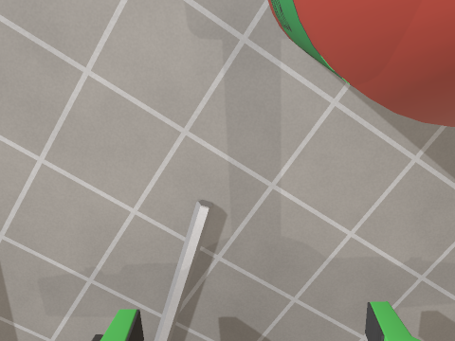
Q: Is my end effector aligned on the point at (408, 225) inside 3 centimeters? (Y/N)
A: N
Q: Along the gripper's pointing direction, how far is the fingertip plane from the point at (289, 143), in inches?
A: 1.0 inches
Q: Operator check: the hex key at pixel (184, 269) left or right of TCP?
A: left
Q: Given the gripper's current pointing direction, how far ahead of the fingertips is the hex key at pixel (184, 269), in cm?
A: 2.1 centimeters
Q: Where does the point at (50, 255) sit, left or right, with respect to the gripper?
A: left
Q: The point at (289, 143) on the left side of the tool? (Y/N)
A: N
